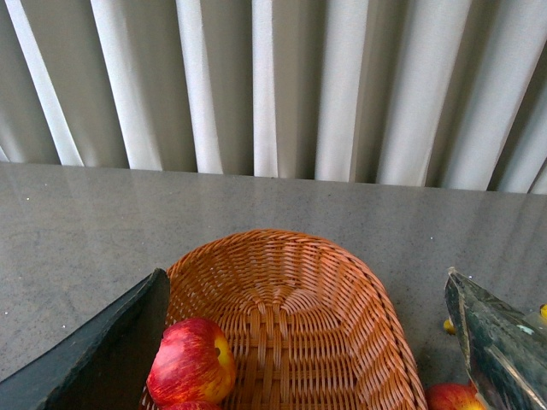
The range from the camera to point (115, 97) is 63.1 cm.
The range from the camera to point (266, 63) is 56.5 cm.
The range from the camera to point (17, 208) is 60.3 cm.
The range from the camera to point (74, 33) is 59.0 cm.
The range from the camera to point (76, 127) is 66.7 cm.
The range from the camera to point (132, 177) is 70.9 cm.
